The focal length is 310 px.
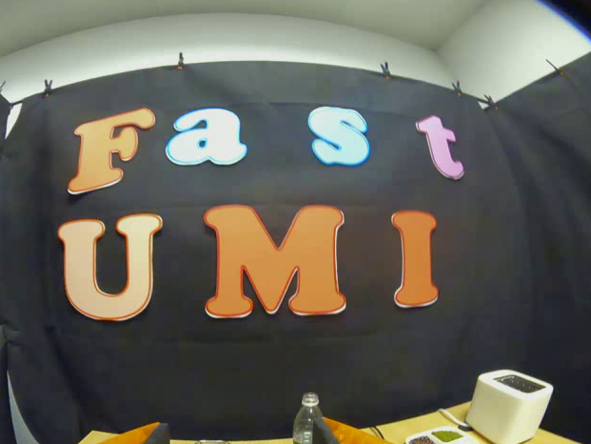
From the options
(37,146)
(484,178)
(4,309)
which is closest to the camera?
(4,309)

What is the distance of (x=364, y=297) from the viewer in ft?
2.564

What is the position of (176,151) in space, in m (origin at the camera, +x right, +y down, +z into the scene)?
(-0.326, -0.242, 0.805)

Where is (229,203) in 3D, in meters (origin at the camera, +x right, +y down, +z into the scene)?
(-0.170, -0.058, 0.787)

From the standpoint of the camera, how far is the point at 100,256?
0.696 meters

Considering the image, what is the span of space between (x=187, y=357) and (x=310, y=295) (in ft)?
1.208

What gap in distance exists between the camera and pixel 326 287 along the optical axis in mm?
770

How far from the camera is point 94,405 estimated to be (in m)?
0.583

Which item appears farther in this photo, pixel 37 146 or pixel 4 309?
pixel 37 146

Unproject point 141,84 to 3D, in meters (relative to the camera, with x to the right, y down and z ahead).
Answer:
(-0.498, -0.584, 0.879)

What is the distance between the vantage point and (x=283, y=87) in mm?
923

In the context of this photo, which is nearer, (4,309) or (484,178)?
(4,309)

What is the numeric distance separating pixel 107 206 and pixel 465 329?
3.852ft

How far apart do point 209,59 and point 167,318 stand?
105.7 centimetres

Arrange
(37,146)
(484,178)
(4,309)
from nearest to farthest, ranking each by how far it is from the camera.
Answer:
(4,309) < (37,146) < (484,178)

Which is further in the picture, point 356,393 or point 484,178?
point 484,178

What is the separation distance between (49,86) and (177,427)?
1515mm

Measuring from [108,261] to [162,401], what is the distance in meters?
0.464

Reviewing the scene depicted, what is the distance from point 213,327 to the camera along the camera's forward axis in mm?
691

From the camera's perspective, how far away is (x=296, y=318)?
733mm

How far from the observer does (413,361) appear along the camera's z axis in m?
0.766

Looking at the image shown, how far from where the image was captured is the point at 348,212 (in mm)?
831

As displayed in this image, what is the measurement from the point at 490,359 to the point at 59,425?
148.9 centimetres
